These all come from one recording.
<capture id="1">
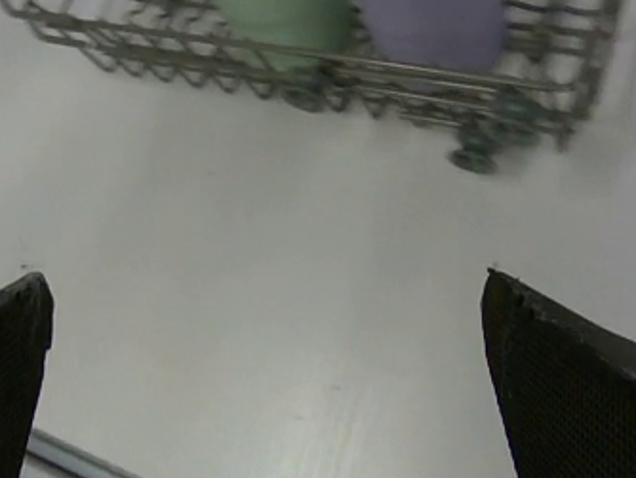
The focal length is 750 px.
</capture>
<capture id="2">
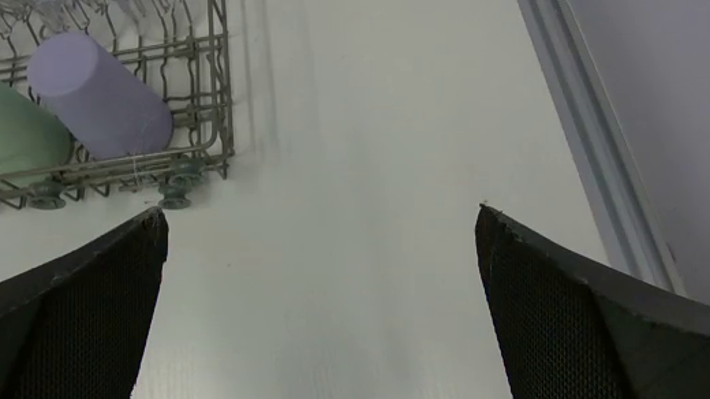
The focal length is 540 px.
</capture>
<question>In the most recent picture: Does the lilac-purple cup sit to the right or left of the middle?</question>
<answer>left</answer>
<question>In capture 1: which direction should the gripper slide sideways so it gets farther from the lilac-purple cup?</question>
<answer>left</answer>
